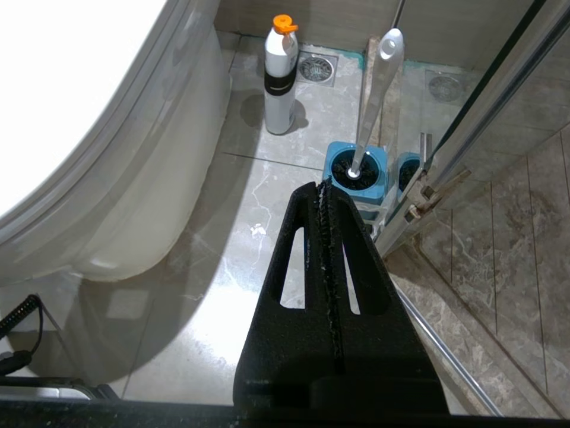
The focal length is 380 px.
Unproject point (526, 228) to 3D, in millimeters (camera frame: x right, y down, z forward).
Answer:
(481, 29, 757)

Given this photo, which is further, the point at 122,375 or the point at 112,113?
the point at 122,375

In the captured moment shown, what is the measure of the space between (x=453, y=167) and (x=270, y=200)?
452 mm

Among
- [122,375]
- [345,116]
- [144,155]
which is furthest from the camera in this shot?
[345,116]

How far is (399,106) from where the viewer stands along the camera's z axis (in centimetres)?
85.4

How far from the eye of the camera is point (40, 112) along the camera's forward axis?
0.326 m

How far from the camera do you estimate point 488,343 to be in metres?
0.661

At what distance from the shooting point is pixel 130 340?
0.670 meters

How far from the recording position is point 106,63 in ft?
1.146

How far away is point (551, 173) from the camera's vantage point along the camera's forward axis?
81.5 centimetres

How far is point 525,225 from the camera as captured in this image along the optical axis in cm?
75.9

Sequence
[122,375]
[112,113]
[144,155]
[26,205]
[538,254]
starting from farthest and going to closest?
1. [538,254]
2. [122,375]
3. [144,155]
4. [112,113]
5. [26,205]

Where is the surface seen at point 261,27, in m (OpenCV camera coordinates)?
(-0.061, -0.465, 0.939)

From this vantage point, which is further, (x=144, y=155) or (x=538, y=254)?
(x=538, y=254)

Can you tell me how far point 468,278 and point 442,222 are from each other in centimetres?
11.6

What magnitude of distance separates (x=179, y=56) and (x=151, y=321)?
46.7cm

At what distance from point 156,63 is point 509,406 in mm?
712

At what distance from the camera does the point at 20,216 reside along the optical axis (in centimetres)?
30.8

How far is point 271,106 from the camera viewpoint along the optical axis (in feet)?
2.521

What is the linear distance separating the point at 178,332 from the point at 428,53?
0.820m

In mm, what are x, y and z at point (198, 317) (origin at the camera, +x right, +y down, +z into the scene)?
(-160, 189, 689)

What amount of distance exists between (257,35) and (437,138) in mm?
709
